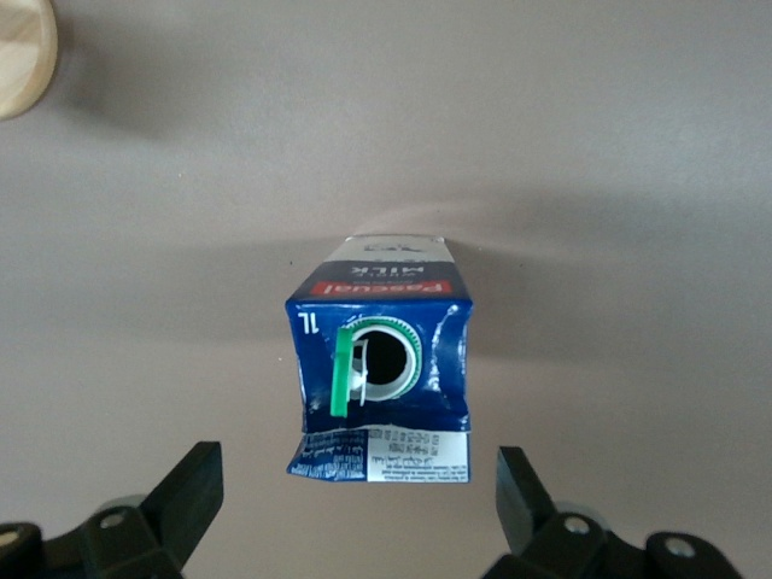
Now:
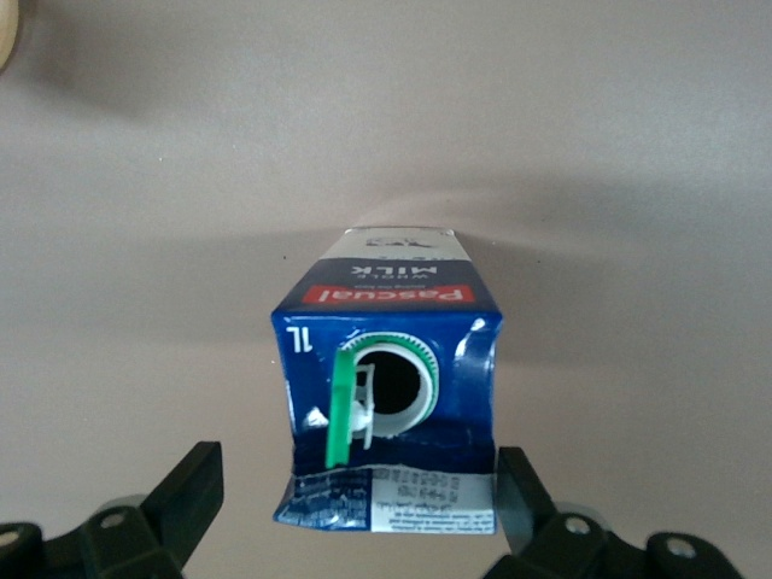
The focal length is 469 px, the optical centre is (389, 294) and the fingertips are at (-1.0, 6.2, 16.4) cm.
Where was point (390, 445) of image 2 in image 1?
[382, 409]
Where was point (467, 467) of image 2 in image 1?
[445, 426]
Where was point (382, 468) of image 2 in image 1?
[376, 429]
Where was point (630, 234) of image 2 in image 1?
[603, 240]
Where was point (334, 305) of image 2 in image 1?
[336, 296]
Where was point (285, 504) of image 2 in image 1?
[296, 459]
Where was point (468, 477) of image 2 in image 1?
[446, 434]
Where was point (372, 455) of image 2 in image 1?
[367, 417]
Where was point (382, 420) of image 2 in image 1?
[375, 388]
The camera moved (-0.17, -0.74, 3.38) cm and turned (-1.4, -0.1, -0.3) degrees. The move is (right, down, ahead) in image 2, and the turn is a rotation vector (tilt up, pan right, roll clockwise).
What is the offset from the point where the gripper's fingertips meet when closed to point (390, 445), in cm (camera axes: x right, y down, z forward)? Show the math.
Match in image 1: (382, 409)
Lens distortion: small
Corrected for the turn = (382, 409) rotated by (1.4, 0.1, 0.3) degrees = (382, 397)
Disparity in y = 397 - 445 = -48 px
Pixels from centre = 397 - 294 = 103 px
Depth = (focal length * move down - pixels from centre * move ahead) / disparity = (469 * (-0.74) - 103 * 3.38) / (-48) = (-347.06 - 348.14) / (-48) = -695.2 / (-48) = 14.5 cm
Right of the camera = (x - centre x) * depth / focal length = (390 - 389) * 14.5 / 469 = 0.0 cm
Down from the camera = (y - centre y) * depth / focal length = (445 - 294) * 14.5 / 469 = 4.7 cm
Offset = (right, down, depth) - fingertips = (0.0, 4.7, 14.5) - (-1.0, 6.2, 16.4) = (1.0, -1.5, -1.9) cm
Between the fingers? maybe
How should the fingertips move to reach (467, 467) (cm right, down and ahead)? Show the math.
Match in image 1: (445, 426)
Lens distortion: small
Corrected for the turn = (445, 426) rotated by (1.4, 0.1, 0.3) degrees = (445, 414)
Disparity in y = 414 - 467 = -53 px
Pixels from centre = 414 - 294 = 120 px
Depth = (focal length * move down - pixels from centre * move ahead) / disparity = (469 * (-0.74) - 120 * 3.38) / (-53) = (-347.06 - 405.6) / (-53) = -752.66 / (-53) = 14.2 cm
Right of the camera = (x - centre x) * depth / focal length = (467 - 389) * 14.2 / 469 = 2.4 cm
Down from the camera = (y - centre y) * depth / focal length = (467 - 294) * 14.2 / 469 = 5.2 cm
Offset = (right, down, depth) - fingertips = (2.4, 5.2, 14.2) - (-1.0, 6.2, 16.4) = (3.4, -1.0, -2.2) cm
Between the fingers? maybe
